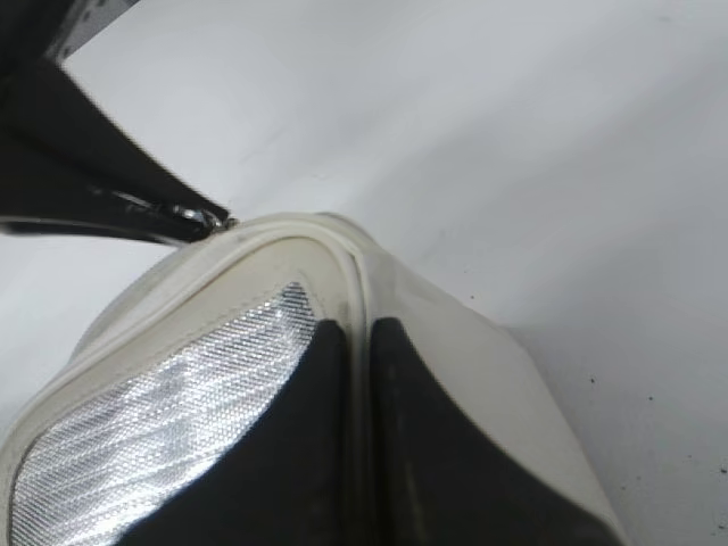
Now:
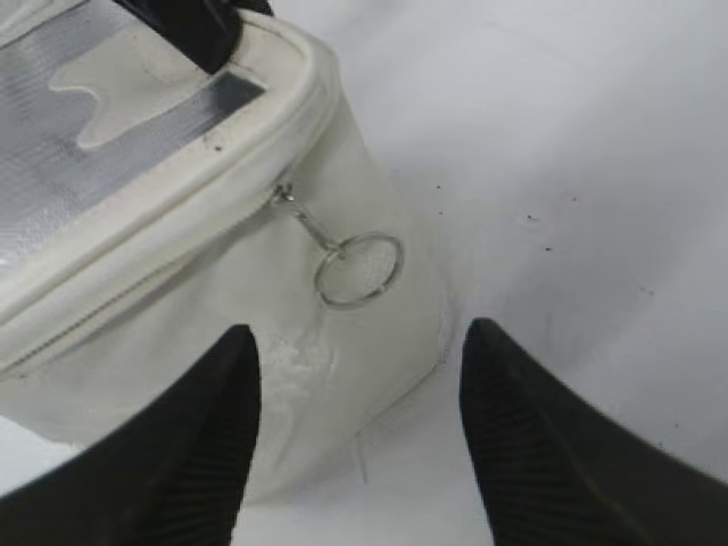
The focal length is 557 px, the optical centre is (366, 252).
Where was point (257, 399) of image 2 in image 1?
on the gripper
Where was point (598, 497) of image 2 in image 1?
on the gripper
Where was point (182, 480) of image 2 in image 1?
on the gripper
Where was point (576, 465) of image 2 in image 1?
on the gripper
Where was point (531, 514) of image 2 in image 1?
on the gripper
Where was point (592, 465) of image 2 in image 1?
on the gripper
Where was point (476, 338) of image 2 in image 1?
on the gripper
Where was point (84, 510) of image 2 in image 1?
on the gripper
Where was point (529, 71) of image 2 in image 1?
out of view
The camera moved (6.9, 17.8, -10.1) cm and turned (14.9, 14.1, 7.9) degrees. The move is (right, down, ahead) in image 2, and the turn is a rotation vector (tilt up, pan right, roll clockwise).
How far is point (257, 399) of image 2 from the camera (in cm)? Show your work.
Same point in image 1: it moves with the camera, so can't triangulate
Depth by eye ~ 11.9 cm
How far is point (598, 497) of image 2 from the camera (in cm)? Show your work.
Same point in image 1: it moves with the camera, so can't triangulate
Depth by eye ~ 6.2 cm
